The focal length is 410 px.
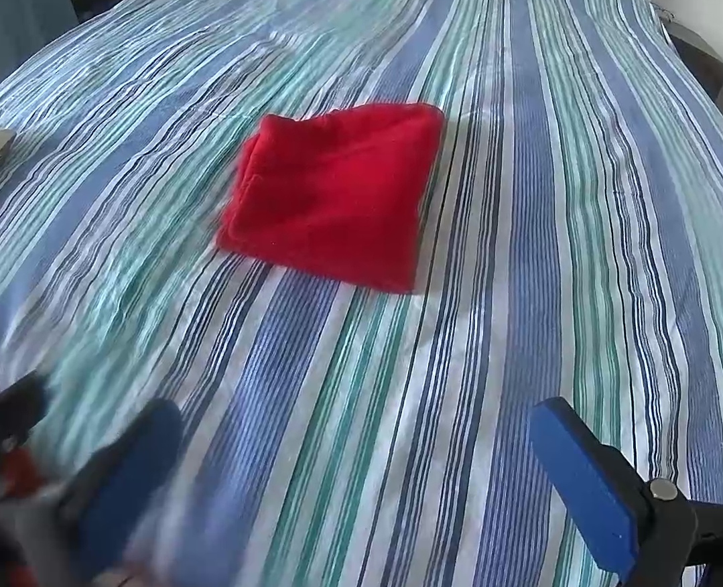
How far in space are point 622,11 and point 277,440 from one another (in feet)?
5.064

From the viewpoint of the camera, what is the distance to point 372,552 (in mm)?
241

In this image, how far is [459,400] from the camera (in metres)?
0.303

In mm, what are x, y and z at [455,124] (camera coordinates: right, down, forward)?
(125, -222, 504)

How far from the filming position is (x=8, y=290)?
35.1 centimetres

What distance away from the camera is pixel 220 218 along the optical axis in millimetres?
412

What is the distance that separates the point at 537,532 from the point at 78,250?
52.1cm

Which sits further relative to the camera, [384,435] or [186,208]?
[186,208]

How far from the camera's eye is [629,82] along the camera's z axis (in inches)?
25.41

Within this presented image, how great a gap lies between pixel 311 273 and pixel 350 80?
1.208 ft

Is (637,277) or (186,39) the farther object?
(186,39)

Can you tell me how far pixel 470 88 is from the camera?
1.847ft

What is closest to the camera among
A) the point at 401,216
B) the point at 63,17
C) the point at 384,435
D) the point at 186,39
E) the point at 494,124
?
the point at 384,435

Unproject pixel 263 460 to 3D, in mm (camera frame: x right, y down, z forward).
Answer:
(-70, 122, 277)

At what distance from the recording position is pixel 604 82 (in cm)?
63.7

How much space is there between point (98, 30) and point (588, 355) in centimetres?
133.6

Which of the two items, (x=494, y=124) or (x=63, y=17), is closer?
(x=494, y=124)

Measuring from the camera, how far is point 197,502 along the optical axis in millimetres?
255

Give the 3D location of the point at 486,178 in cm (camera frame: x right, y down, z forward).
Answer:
(14.3, -13.0, 44.4)

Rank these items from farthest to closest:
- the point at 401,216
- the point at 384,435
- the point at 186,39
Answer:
the point at 186,39 > the point at 401,216 > the point at 384,435

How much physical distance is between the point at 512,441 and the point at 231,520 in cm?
21.4

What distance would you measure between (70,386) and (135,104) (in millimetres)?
486

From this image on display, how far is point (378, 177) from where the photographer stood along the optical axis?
0.437m
